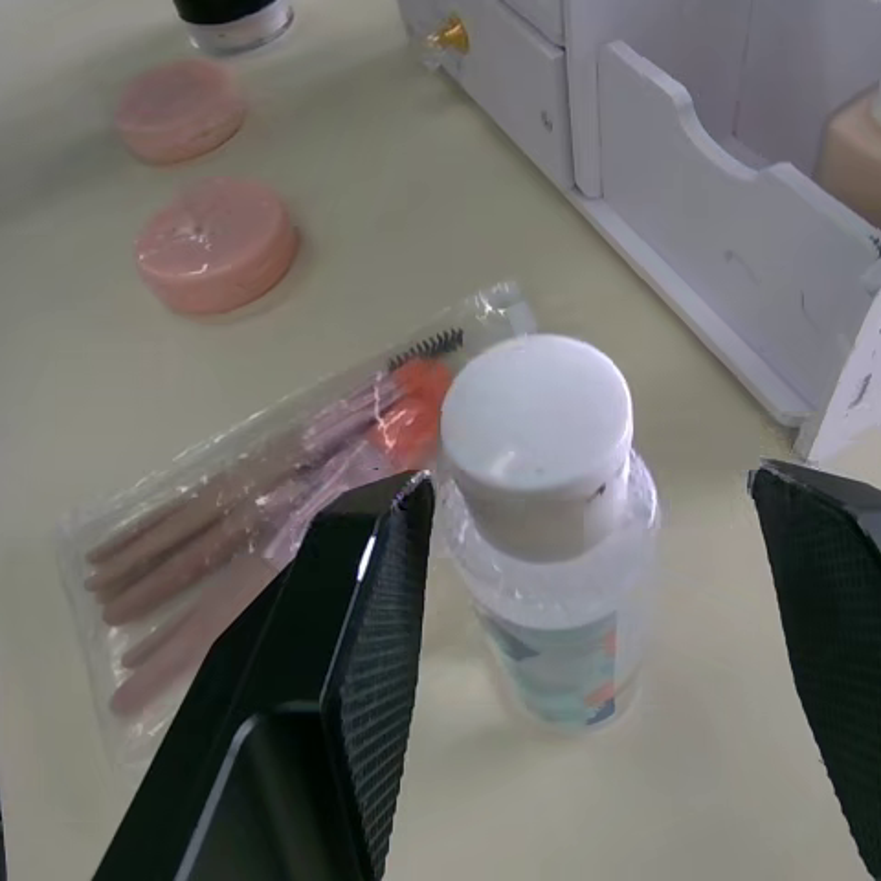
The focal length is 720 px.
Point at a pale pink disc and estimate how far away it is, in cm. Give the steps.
Position in the image: (217, 248)
Edges: (159, 295), (278, 198)
Span in pixels = sqrt((278 - 159)**2 + (295 - 198)**2) = 154 px
Physical span ~ 5.4 cm
Distance = focal length * physical span / span in pixels = 720 * 5.4 / 154 = 25.2 cm
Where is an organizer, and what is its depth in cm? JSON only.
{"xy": [771, 303], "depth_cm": 17.6}
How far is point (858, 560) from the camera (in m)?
0.07
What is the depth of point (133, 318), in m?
0.25
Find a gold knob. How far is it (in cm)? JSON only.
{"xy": [454, 35], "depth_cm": 25.9}
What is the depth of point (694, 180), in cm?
18.4
